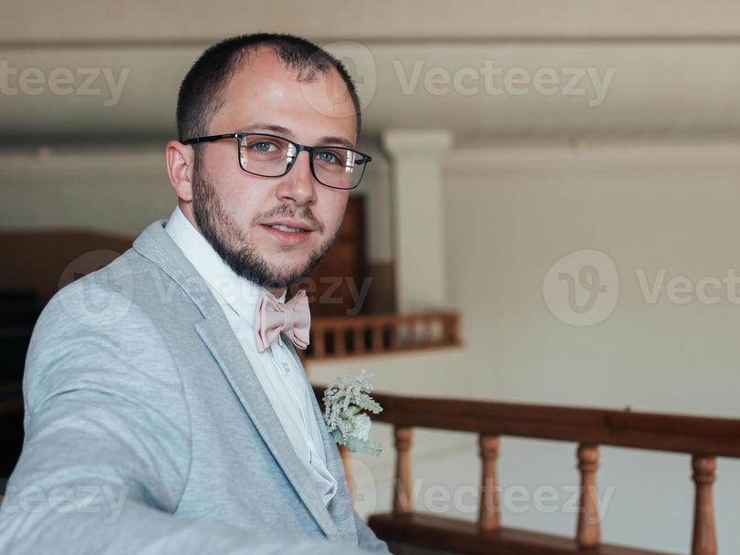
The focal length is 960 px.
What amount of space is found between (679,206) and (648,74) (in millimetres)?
3177

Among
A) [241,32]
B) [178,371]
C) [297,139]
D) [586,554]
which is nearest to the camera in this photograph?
[178,371]

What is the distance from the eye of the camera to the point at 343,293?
35.7 ft

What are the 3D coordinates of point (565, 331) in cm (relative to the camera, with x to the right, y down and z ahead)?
(212, 59, 1030)

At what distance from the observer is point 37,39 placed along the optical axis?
278 inches

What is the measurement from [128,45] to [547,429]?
5.50 metres

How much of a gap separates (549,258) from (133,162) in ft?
15.6

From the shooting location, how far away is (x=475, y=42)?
7248 mm

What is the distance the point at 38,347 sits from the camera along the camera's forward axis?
3.18ft

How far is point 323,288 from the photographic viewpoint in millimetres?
10471

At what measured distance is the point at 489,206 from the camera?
10.5 metres

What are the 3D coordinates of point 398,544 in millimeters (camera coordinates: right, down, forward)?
(96, 896, 3173)

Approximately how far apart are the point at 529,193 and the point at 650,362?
2268mm

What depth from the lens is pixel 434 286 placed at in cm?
940

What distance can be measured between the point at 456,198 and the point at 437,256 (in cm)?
129

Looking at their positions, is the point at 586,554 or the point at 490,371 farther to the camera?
the point at 490,371

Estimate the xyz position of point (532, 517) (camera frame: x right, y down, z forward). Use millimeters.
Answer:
(1624, 2392, 9417)

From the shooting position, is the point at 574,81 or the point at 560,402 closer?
the point at 574,81

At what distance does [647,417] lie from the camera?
98.3 inches

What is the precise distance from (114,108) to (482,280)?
440 centimetres

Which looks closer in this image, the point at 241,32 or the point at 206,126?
the point at 206,126

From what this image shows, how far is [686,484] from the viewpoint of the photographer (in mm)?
9932

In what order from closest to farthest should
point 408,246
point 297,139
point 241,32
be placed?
point 297,139 < point 241,32 < point 408,246
